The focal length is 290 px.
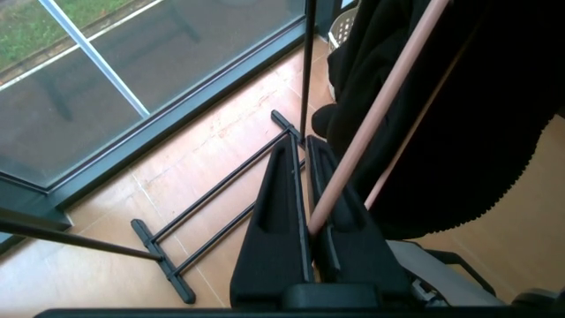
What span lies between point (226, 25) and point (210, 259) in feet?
3.246

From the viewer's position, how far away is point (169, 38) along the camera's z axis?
113.0 centimetres

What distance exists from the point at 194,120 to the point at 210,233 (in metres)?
0.541

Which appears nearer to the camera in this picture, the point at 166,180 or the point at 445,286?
the point at 445,286

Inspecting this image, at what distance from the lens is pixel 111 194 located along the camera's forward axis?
122.1 cm

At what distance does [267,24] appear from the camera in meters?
1.438

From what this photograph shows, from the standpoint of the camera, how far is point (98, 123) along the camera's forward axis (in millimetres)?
1172

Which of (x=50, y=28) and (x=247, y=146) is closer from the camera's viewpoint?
(x=50, y=28)

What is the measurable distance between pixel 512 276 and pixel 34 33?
1779 mm

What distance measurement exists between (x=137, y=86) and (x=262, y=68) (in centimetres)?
59.5

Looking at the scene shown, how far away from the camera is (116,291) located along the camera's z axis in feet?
3.488

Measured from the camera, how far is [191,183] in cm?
122.7

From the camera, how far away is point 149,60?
1.147 meters

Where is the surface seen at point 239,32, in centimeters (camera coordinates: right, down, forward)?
(-17.6, -58.0, 135.3)

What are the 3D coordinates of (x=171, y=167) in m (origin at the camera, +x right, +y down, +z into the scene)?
(-0.462, 0.050, 1.263)

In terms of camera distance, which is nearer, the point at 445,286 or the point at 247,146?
the point at 445,286

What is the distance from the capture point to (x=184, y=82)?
1334 mm

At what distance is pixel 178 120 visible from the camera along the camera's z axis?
4.311 feet

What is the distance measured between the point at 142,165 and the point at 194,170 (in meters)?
0.240

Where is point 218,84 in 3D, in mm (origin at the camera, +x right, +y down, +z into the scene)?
(-283, -345, 1392)

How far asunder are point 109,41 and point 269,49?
737 mm
